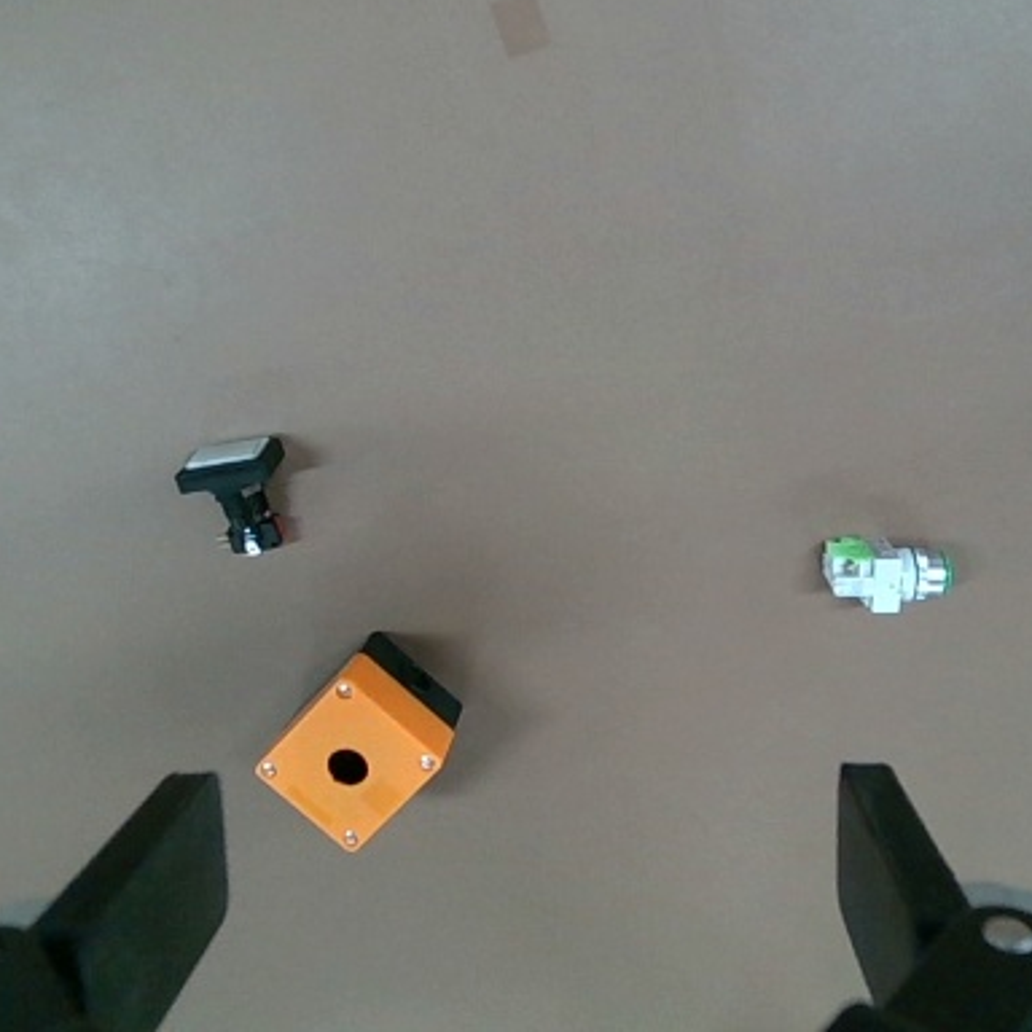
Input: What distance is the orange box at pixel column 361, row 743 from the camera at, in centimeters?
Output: 54 centimeters.
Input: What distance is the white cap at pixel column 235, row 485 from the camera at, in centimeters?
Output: 55 centimeters.
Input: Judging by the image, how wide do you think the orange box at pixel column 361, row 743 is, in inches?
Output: 4 inches.
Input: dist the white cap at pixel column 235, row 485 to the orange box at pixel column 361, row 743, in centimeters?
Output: 15 centimeters.
